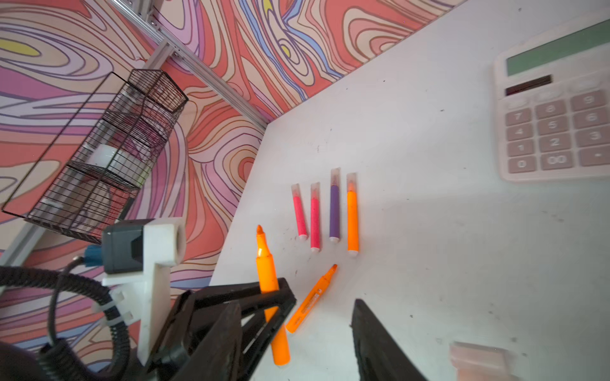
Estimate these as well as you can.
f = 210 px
Which is nearest the camera out of the surface at (160, 338) and the surface at (431, 89)? -> surface at (160, 338)
What's the depth to the surface at (343, 14), in millimetres? Just the number. -> 477
Range to the surface at (266, 83), in millimetres? Just the number. -> 697
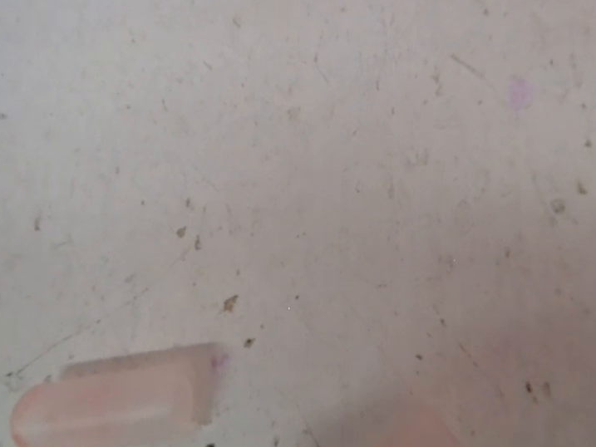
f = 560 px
Which is nearest the camera out of the surface at (254, 238) and the surface at (131, 11)? -> surface at (254, 238)
What's the depth to the surface at (390, 412), in millimetres? Just the number. -> 116
Range to the surface at (19, 446), in millimetres? Just the number. -> 130
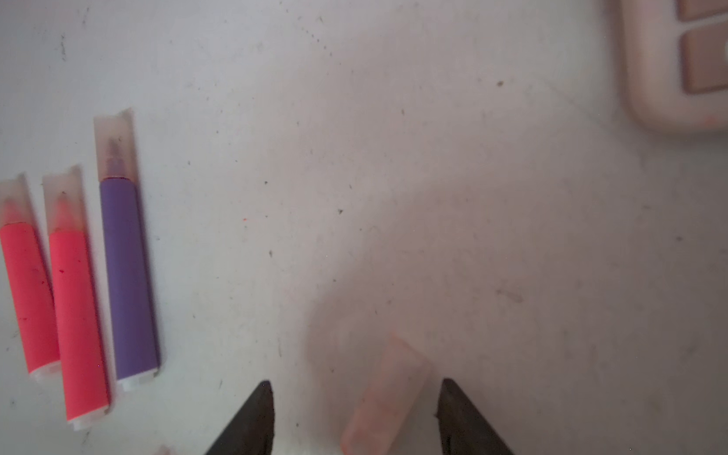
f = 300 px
Which is nearest the camera out of the surface at (15, 69) and the surface at (178, 79)? -> surface at (178, 79)
What's the depth to the surface at (658, 90), in millimetres? Just the number. -> 79
Range to the surface at (57, 287), in millimetres? Just the number. -> 150
